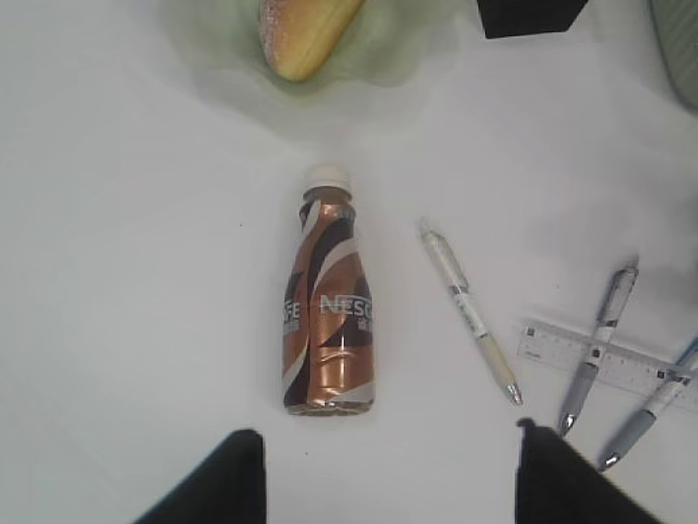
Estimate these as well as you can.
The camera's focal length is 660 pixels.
Looking at the picture, what's the actual width of the bottle seen at (328, 297)? Round it. Spell it out.
Five centimetres.

I'd like to know the distance between the ruler seen at (629, 371) and the pen seen at (438, 248). Round it. Spell it out.
Sixteen centimetres.

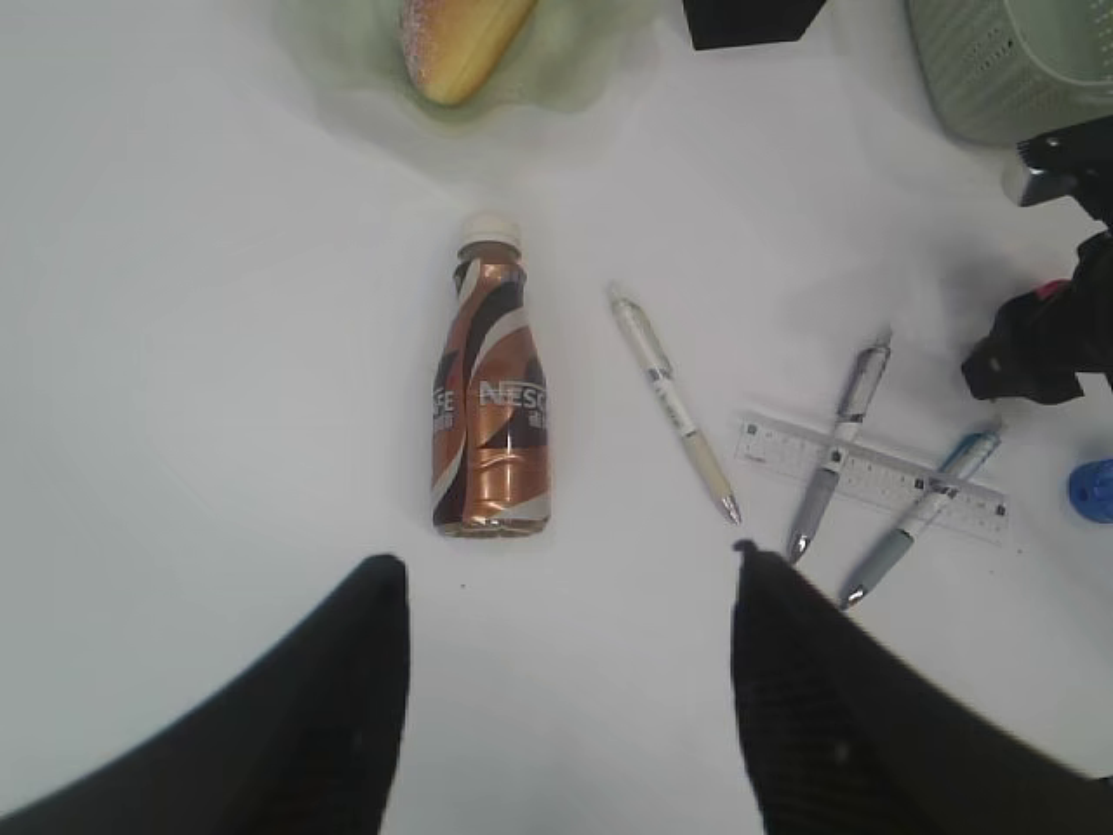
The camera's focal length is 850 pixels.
I'd like to know the distance between the pen seen at (632, 320) and the bottle seen at (489, 387). Round it. Spell it out.
Eleven centimetres.

